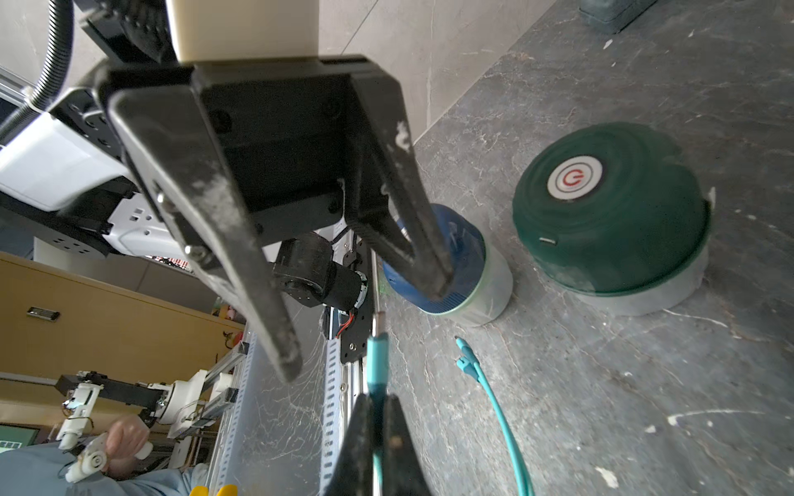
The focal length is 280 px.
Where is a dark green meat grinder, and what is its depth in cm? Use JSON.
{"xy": [610, 206], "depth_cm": 13.8}
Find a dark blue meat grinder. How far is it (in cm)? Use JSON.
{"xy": [464, 265], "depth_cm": 22.3}
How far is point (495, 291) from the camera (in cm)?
25.0
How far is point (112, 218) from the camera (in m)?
0.309
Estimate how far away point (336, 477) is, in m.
0.061
